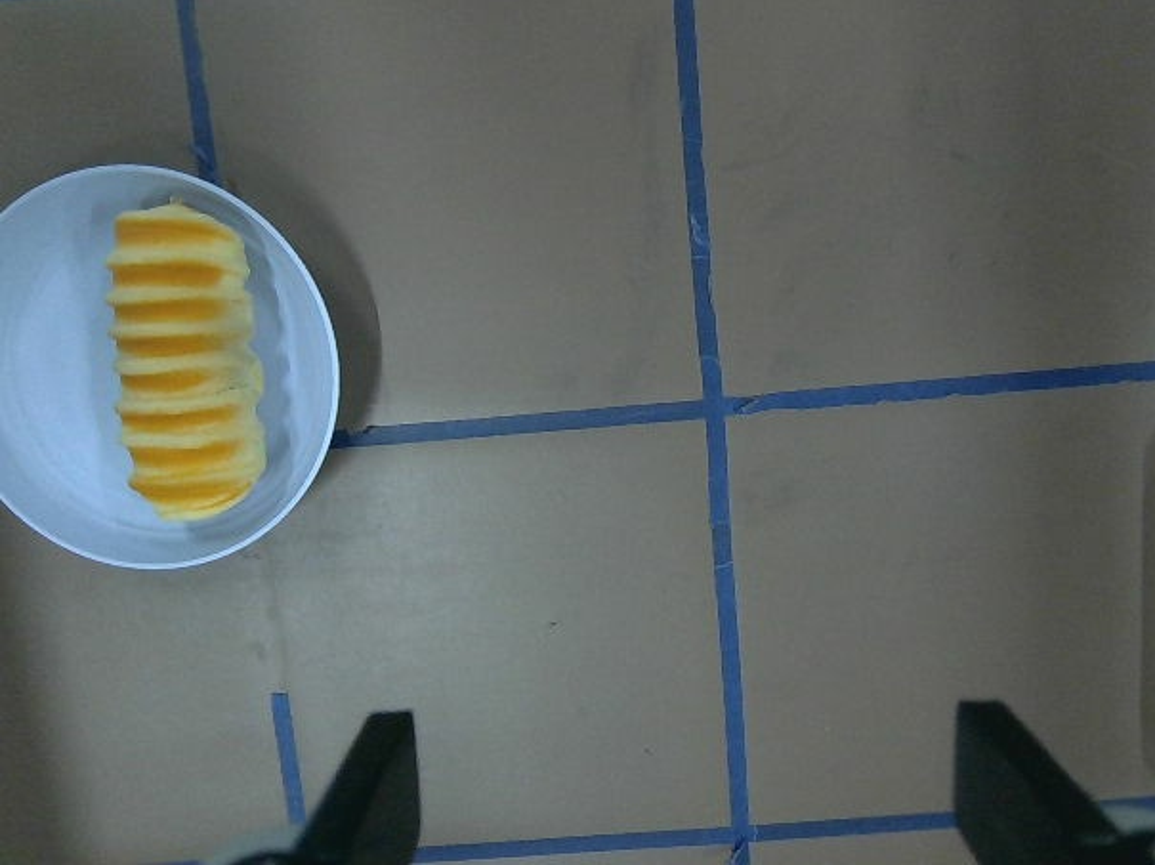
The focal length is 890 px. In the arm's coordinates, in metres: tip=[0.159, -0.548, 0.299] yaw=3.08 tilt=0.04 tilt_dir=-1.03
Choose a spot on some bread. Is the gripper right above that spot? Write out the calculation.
Bread: pixel (188, 367)
Spot straight below the gripper: (654, 473)
Gap right in the picture ≈ -0.218 m
Gap up in the picture ≈ 0.062 m
Picture right, in the arm's axes = (cos(yaw), sin(yaw)) = (cos(3.08), sin(3.08)) = (-0.998, 0.062)
Picture up, in the arm's axes = (-sin(yaw), cos(yaw)) = (-0.062, -0.998)
Move = gap right · picture right + gap up · picture up = -0.218 · (-0.998, 0.062) + 0.062 · (-0.062, -0.998) = (0.214, -0.075) m
Goal = tip + move = (0.159, -0.548) + (0.214, -0.075) = (0.373, -0.623) m
Distance to move = √(0.214² + (-0.075)²) = 0.227 m
Lined up (within 0.02 m)? 0.227 ≥ 0.02, so no
